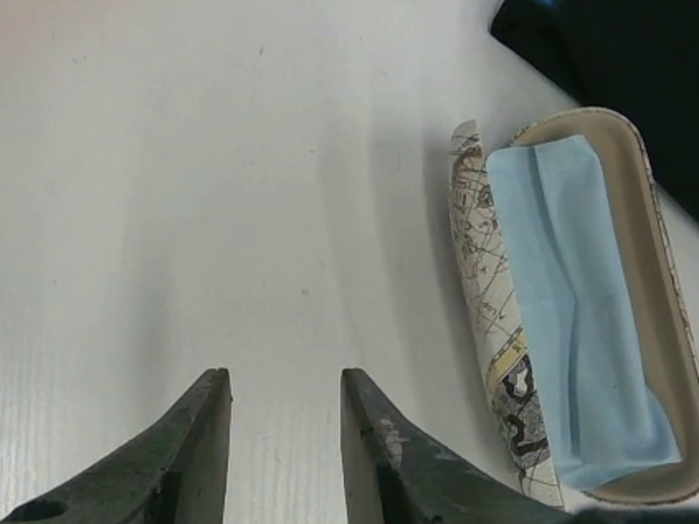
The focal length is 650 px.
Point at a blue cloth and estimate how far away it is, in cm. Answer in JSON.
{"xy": [607, 425], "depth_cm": 25.1}
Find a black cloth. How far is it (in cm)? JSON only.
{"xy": [673, 27], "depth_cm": 29.6}
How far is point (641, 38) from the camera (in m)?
0.288
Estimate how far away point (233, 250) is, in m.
0.247
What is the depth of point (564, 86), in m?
0.296
